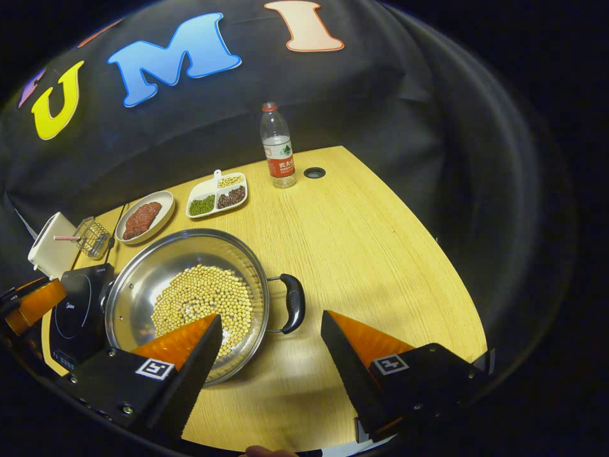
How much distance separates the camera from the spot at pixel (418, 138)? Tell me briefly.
54.8 cm from the camera.
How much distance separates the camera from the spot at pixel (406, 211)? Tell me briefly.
37.4 cm from the camera.
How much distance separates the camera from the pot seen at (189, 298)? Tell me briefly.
26.6 cm from the camera.
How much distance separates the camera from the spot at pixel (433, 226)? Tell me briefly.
75.0 cm from the camera.
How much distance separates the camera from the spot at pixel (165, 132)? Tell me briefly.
39.9 cm from the camera.
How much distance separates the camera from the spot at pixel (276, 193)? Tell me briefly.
44.8 cm from the camera.
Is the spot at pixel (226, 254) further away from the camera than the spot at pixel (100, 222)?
No.
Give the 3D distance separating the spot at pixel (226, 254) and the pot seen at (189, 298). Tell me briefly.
That's roughly 10.5 cm.
